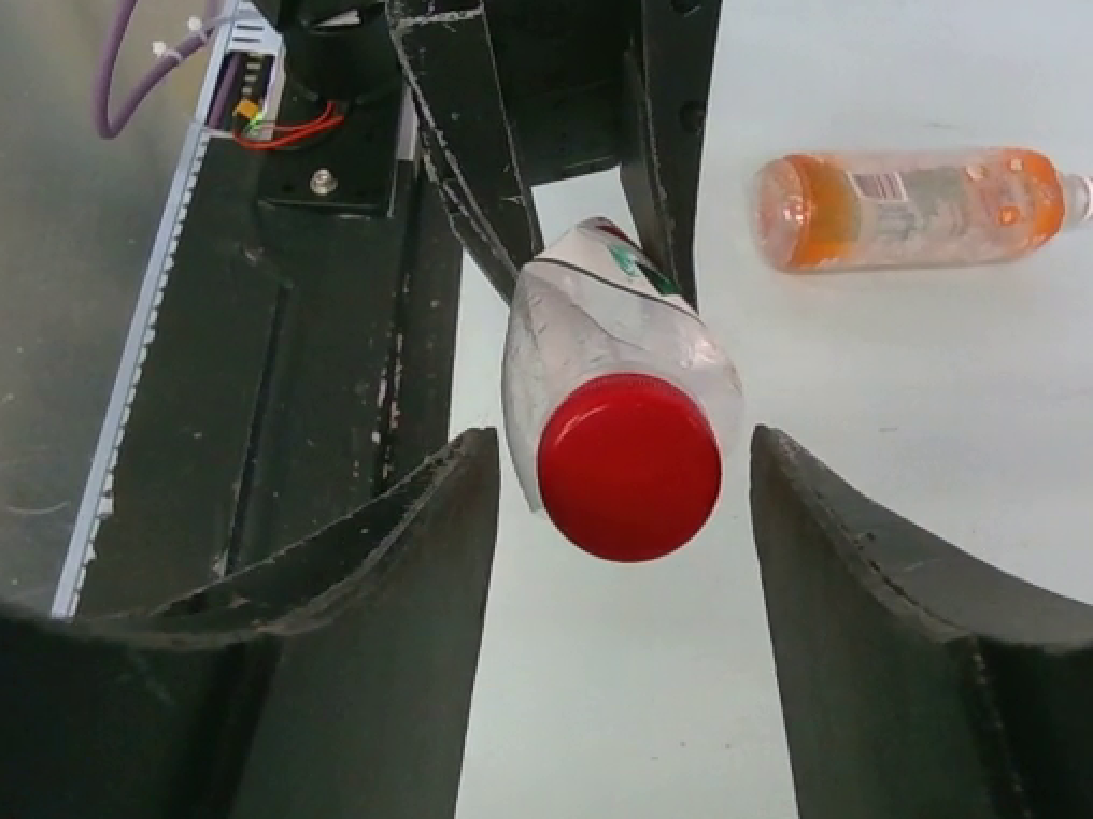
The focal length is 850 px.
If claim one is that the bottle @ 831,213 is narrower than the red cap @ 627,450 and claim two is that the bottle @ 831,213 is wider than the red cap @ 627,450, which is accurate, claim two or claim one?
claim two

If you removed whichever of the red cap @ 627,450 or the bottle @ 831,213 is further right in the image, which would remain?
the red cap

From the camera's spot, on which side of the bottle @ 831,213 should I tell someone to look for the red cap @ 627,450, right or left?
left

